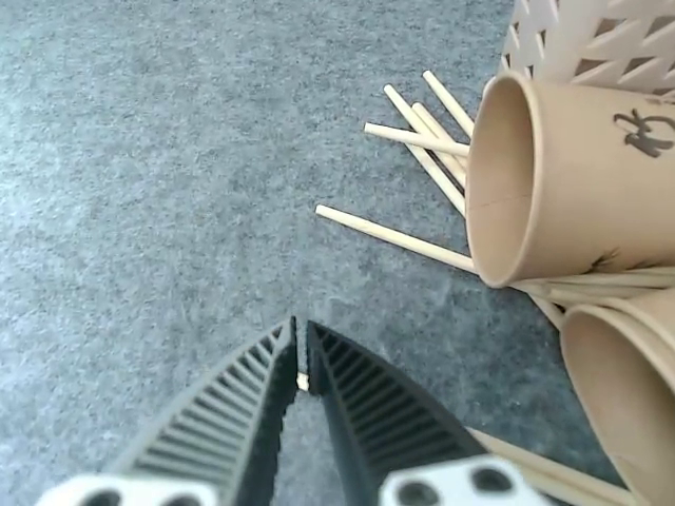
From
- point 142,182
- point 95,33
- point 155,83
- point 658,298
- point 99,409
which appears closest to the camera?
point 658,298

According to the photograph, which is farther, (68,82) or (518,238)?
(68,82)

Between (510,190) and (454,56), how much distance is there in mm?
107

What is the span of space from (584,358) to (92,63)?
0.978ft

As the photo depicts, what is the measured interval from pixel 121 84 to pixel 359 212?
0.530 feet

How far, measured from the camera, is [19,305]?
0.688 feet

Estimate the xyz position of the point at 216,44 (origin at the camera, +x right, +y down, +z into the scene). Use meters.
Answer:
(-0.070, -0.123, 0.282)

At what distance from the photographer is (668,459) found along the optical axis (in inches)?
6.18

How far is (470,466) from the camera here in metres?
0.078

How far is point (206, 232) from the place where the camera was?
0.221 metres

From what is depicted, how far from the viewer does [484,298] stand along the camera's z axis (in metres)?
0.197

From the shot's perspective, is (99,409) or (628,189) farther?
(99,409)

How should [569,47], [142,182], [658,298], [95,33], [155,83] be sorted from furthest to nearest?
1. [95,33]
2. [155,83]
3. [142,182]
4. [569,47]
5. [658,298]

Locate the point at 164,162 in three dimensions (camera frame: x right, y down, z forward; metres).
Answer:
(-0.087, -0.046, 0.242)

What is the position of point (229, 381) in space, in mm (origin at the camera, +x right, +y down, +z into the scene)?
(-23, 28, 103)

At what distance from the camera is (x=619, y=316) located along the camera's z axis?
12.7 centimetres

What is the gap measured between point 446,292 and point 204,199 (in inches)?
4.78

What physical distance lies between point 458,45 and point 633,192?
0.164m

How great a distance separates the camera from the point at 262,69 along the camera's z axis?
10.63 inches

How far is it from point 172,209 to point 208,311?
5.8cm

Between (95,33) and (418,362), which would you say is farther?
(95,33)

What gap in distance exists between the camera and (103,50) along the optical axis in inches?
11.35

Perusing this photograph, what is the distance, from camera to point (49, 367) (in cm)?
19.6
